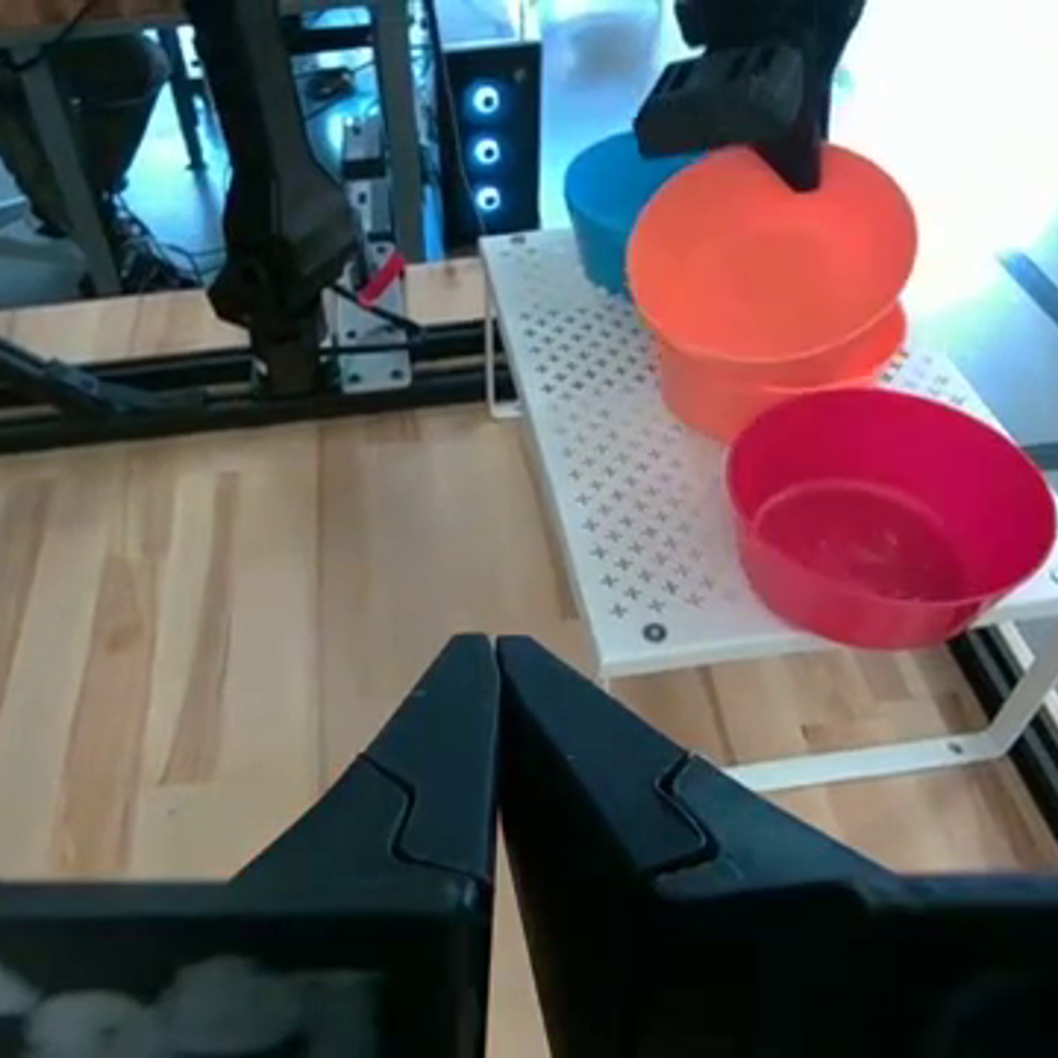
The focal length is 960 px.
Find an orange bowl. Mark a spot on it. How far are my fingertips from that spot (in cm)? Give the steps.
Where the fingertips would meet: pixel (514, 684), depth ≈ 10.9 cm
Orange bowl: pixel (768, 265), depth ≈ 44.7 cm
Forward = object depth − fingertip depth = 44.7 − 10.9 = 33.8 cm
Right of the fingertips ≈ 15.2 cm
Down from the fingertips ≈ -13.8 cm
Total distance = √(forward² + right² + down²) = √(33.8² + 15.2² + (-13.8)²) = 39.5 cm
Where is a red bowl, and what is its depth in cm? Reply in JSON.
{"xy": [891, 501], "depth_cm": 41.5}
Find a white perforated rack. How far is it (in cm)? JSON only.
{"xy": [633, 471], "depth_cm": 44.8}
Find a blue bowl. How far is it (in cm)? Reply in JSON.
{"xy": [612, 180], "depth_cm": 55.9}
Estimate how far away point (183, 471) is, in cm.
67.2
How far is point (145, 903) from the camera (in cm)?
3.5
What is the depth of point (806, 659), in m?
0.531
